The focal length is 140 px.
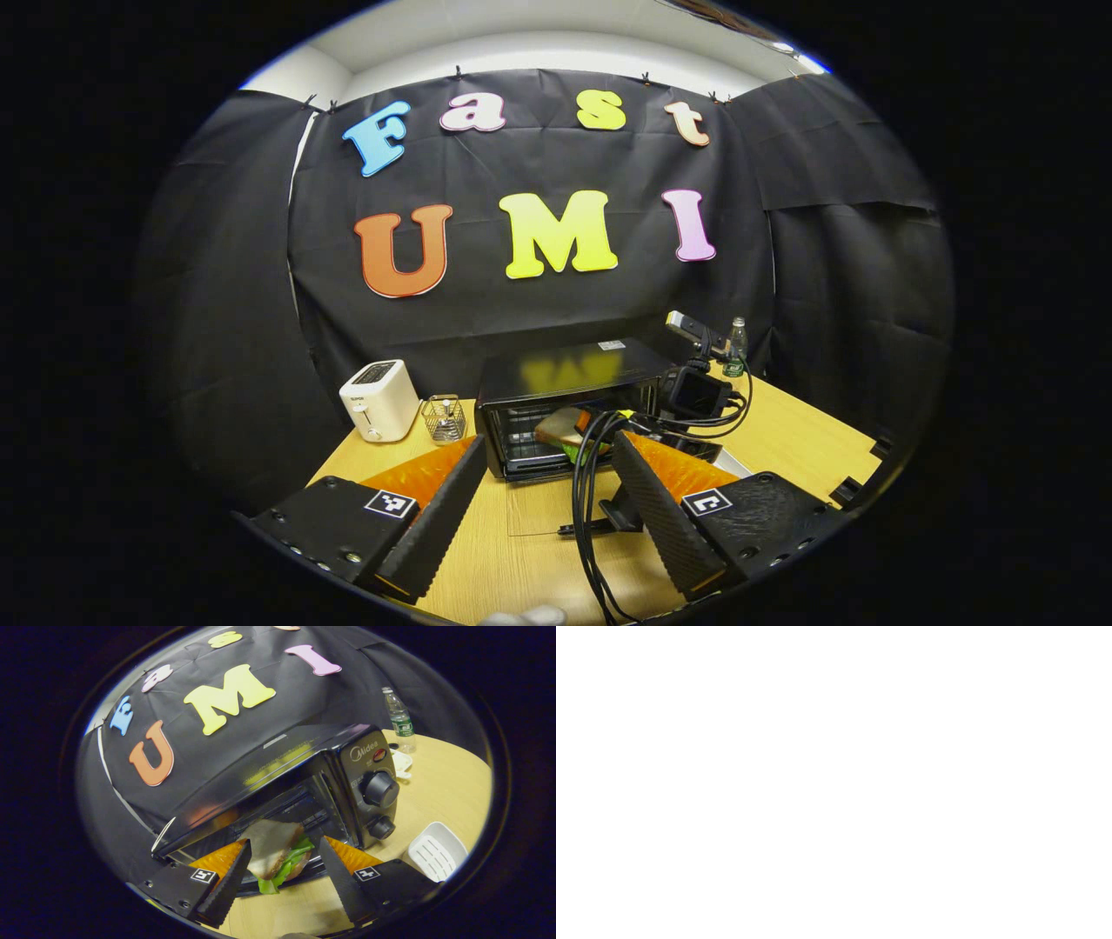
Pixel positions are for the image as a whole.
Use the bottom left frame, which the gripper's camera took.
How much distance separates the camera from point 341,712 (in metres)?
0.505

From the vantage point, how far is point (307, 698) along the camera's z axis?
0.472 metres

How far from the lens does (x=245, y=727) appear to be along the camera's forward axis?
50.4cm

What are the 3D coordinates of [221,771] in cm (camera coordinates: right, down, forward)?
(-25.1, -6.8, 55.4)

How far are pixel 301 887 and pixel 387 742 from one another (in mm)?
546

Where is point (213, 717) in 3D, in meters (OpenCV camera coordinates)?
(-0.275, -0.316, 0.466)

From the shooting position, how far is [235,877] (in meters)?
0.083

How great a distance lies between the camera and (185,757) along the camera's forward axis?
509 mm

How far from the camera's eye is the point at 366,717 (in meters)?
0.520

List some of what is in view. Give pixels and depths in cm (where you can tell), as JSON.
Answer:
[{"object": "knobs", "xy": [380, 789], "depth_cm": 10.0}, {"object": "oven", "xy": [304, 769], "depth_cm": 9.9}, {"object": "bottle", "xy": [401, 719]}, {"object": "white tray", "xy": [437, 850]}, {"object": "sandwich", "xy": [275, 851]}]

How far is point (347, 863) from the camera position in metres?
0.085

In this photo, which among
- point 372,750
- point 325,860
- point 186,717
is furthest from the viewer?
point 186,717

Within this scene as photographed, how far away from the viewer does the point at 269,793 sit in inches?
4.05

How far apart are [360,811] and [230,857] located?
133 mm

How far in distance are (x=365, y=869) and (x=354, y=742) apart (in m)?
0.104

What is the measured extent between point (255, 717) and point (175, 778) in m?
0.483

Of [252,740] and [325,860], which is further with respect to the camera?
[252,740]

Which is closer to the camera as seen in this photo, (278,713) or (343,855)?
(343,855)
